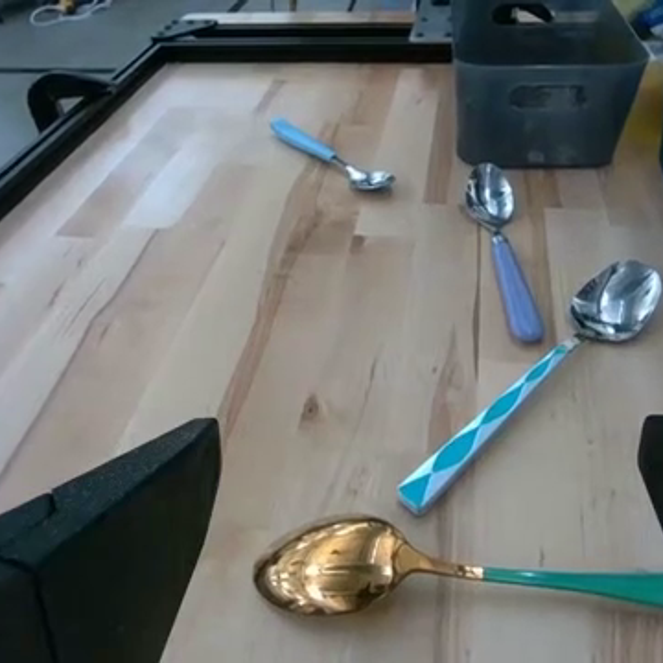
Find the distance between the gold spoon and the camera. Answer in centimetres.
About 23.5 centimeters.
How far to the left or right of where the gripper is pointing is the gold spoon? Answer in centimetres.
It comes to 2.6 centimeters left.
